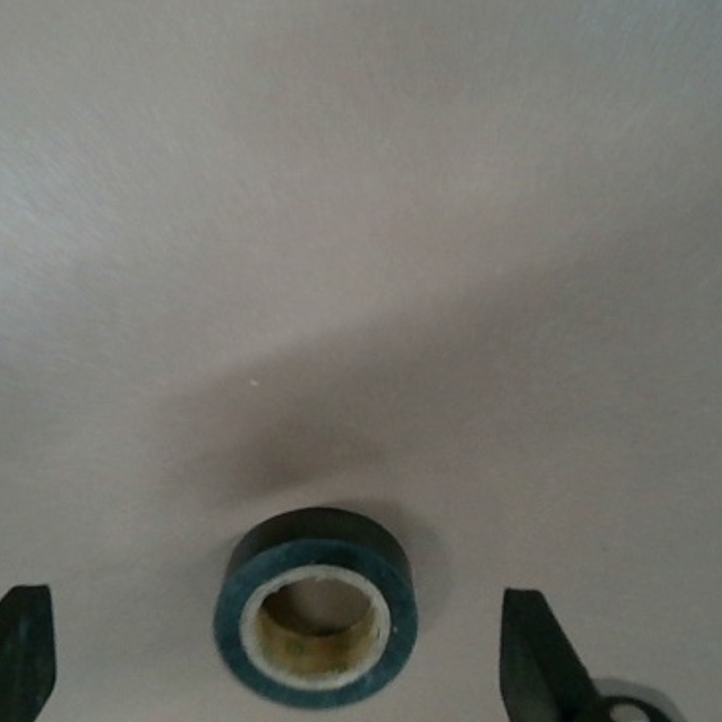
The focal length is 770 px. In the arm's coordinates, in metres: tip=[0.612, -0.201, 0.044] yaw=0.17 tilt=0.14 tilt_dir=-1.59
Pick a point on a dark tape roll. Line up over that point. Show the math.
Dark tape roll: pixel (313, 606)
Where the gripper would land: (286, 570)
Gap right in the image: about 0.005 m
Gap up in the image: about -0.021 m
Image right, in the arm's axes = (cos(yaw), sin(yaw)) = (cos(0.17), sin(0.17)) = (0.986, 0.169)
Image up, in the arm's axes = (-sin(yaw), cos(yaw)) = (-0.169, 0.986)
Move = gap right * image right + gap up * image up = 0.005 * (0.986, 0.169) + (-0.021) * (-0.169, 0.986) = (0.008, -0.020) m
Target = tip + move = (0.612, -0.201) + (0.008, -0.020) = (0.620, -0.221) m
Distance to move = sqrt(0.008^2 + (-0.020)^2) = 0.022 m
Lined up before the move (within 0.02 m)? 0.022 >= 0.02, so no
